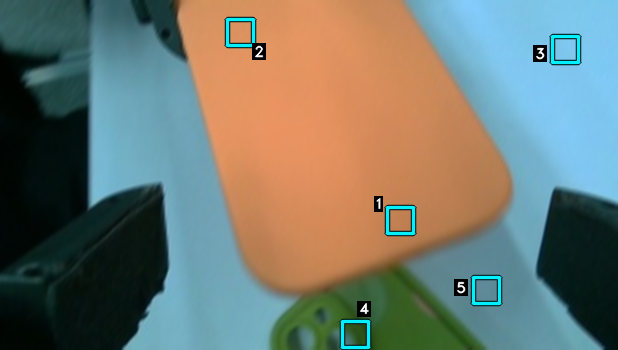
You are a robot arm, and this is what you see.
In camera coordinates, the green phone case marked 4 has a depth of 180 mm.
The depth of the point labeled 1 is 111 mm.
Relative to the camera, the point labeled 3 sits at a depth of 265 mm.
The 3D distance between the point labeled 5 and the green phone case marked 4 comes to 72 mm.
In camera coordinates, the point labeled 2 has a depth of 146 mm.
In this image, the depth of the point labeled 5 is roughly 196 mm.
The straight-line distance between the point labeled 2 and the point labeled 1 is 91 mm.
